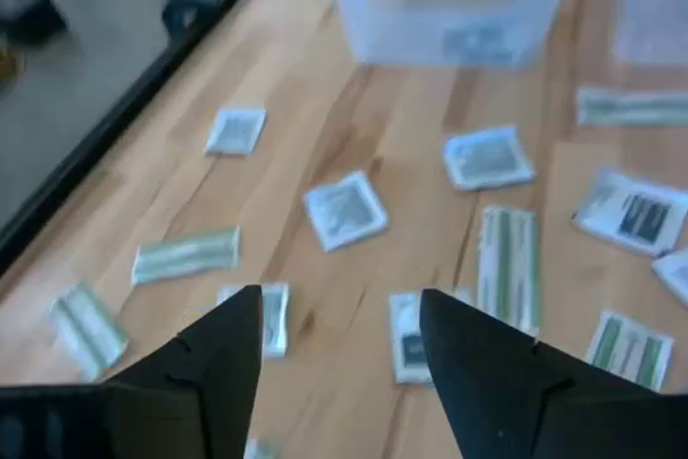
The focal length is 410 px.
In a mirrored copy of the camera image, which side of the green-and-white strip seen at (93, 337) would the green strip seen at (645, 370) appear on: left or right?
left

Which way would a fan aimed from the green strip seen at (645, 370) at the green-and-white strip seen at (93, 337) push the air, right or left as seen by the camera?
left

